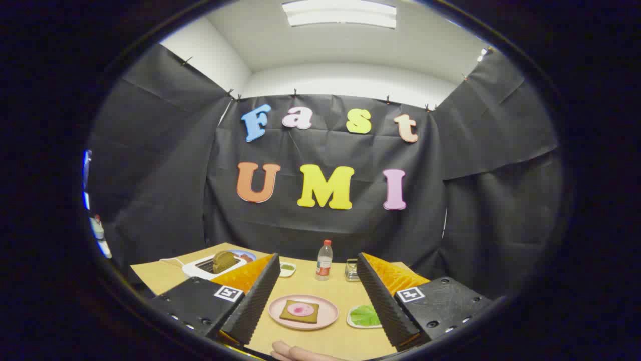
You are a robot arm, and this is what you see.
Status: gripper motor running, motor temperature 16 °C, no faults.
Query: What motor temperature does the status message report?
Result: 16 °C
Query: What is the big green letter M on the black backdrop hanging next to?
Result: The big letter M is yellow, not green, and it hangs between the U and the I.
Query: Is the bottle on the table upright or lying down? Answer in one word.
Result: Upright
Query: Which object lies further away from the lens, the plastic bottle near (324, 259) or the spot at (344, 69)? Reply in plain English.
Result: The more distant is the spot at (344, 69).
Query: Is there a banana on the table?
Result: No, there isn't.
